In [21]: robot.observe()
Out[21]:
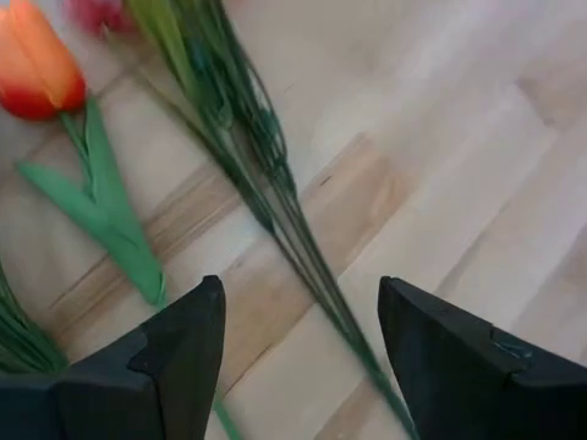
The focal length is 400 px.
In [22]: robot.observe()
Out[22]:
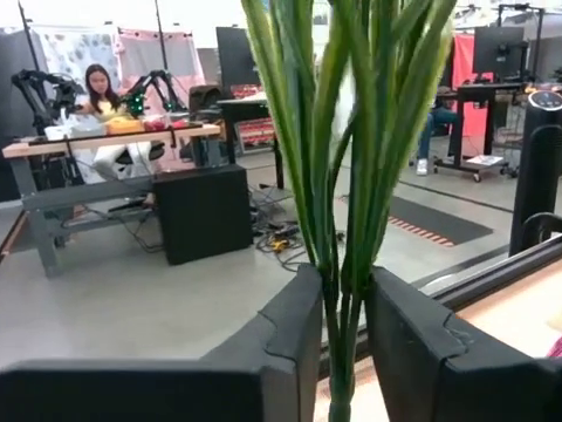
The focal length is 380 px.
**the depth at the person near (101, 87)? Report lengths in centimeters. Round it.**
390 cm

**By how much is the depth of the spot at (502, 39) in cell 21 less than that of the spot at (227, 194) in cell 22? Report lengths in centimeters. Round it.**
236 cm

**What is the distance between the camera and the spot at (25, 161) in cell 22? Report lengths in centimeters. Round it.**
238 cm

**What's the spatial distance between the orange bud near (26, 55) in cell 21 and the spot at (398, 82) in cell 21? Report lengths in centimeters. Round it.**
18 cm

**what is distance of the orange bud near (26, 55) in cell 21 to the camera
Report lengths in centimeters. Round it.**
15 cm

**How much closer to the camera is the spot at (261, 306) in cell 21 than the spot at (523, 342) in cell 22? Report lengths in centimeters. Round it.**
14 cm

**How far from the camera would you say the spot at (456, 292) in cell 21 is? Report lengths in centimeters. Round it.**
22 cm

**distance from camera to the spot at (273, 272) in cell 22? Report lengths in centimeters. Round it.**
236 cm

